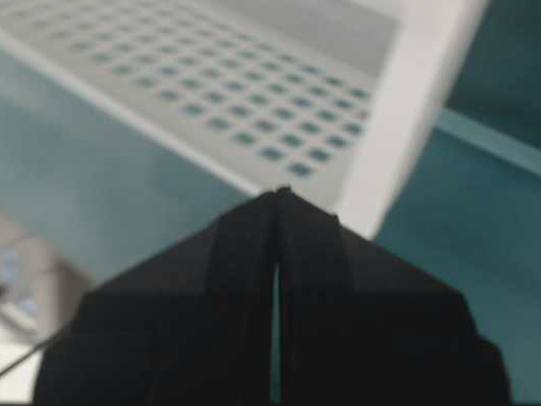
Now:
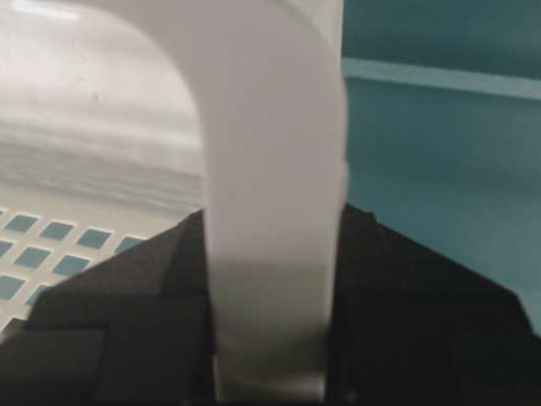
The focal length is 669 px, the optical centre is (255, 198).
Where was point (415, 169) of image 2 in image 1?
[436, 256]
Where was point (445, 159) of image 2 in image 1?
[473, 258]
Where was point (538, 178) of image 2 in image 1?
out of view
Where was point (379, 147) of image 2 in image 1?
[401, 217]
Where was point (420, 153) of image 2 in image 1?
[446, 240]
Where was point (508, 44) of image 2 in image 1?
out of view
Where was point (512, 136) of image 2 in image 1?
out of view
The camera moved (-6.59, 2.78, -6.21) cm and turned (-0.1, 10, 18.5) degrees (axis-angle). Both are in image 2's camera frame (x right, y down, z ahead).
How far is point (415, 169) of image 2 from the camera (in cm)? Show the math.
In image 1: (436, 256)
Lens distortion: small
Corrected for the turn = (436, 256) rotated by (0.1, -10, -18.5) degrees = (326, 213)
Disparity in x = 326 - 415 = -89 px
Pixels from centre = 326 - 255 = 71 px
Depth = (focal length * move right - pixels from centre * move ahead) / disparity = (669 * (-6.59) - 71 * (-6.21)) / (-89) = (-4408.71 - (-440.91)) / (-89) = -3967.8 / (-89) = 44.6 cm
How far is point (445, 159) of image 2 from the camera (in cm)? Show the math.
In image 1: (473, 258)
Lens distortion: small
Corrected for the turn = (473, 258) rotated by (0.1, -10, -18.5) degrees = (359, 203)
Disparity in x = 359 - 445 = -86 px
Pixels from centre = 359 - 255 = 104 px
Depth = (focal length * move right - pixels from centre * move ahead) / disparity = (669 * (-6.59) - 104 * (-6.21)) / (-86) = (-4408.71 - (-645.84)) / (-86) = -3762.87 / (-86) = 43.8 cm
